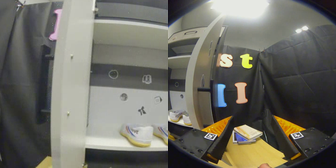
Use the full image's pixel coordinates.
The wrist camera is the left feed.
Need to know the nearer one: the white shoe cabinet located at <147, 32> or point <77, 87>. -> Point <77, 87>.
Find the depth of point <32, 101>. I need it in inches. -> 43.5 inches.
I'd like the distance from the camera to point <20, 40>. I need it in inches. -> 45.4 inches.
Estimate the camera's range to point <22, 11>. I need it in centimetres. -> 119.1 centimetres.
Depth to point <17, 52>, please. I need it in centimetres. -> 114.1 centimetres.
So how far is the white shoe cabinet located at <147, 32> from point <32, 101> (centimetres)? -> 94.0 centimetres.
